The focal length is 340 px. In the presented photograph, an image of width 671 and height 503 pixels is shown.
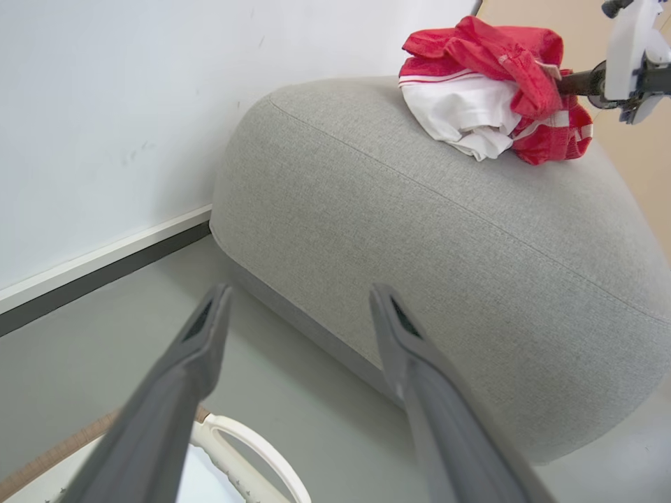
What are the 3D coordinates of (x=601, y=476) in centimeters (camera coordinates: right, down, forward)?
(42.9, 36.4, 56.1)

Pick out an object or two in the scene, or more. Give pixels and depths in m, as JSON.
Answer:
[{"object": "grey seat", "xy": [439, 230], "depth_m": 0.360}]

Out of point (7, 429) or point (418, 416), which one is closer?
point (418, 416)

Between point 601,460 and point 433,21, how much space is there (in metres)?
1.17

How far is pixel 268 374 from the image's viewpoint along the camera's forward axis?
1.601 feet

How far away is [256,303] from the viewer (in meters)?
0.59

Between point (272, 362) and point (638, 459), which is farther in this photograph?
point (638, 459)

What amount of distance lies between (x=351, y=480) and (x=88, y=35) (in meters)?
0.58

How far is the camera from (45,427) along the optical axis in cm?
32.4

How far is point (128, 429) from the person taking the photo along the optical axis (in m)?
0.06

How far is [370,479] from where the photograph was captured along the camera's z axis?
0.42 m

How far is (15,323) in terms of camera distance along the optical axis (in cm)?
38.5

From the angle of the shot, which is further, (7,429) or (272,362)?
(272,362)

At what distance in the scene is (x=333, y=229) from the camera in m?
0.40

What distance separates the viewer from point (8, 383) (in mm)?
340

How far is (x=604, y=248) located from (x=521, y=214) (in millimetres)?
84

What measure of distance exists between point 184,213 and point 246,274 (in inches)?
7.93

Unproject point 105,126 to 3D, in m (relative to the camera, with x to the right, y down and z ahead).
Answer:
(-0.275, -0.151, 0.382)
